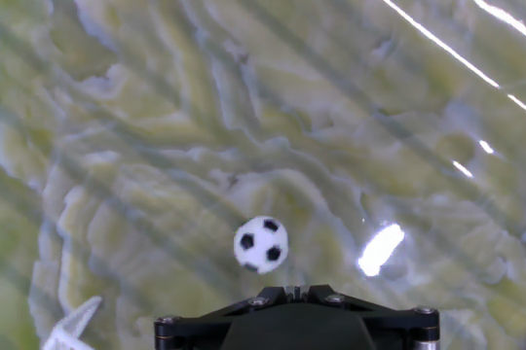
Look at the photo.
(1) What's the grasp width for the ball at (260, 241)?
A) 3.6 cm
B) 2.0 cm
Solution: A
(2) From the camera, how far is the ball at (260, 241)?
A) 19.3 cm
B) 44.1 cm
C) 29.2 cm
Solution: C
